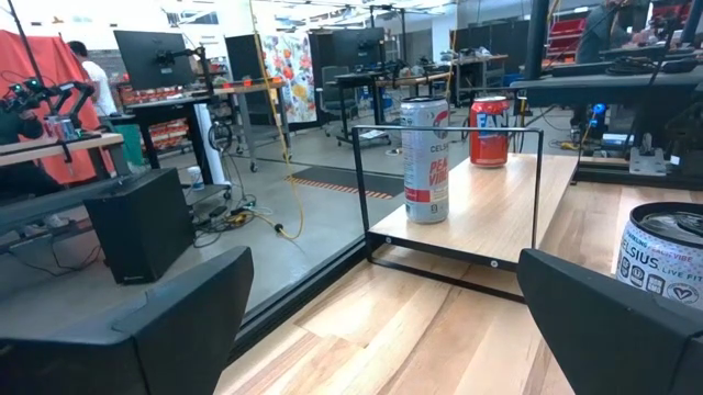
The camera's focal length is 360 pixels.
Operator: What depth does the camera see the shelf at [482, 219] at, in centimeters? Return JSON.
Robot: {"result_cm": 46.6}
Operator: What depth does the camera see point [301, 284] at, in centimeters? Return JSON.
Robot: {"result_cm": 42.6}
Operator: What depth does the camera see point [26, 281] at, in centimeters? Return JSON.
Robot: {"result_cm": 230.8}
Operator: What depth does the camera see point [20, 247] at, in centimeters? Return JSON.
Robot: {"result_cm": 242.5}
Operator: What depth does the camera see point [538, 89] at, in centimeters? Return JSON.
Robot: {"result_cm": 106.1}
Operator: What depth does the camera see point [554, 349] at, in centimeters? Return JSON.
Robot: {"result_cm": 9.2}
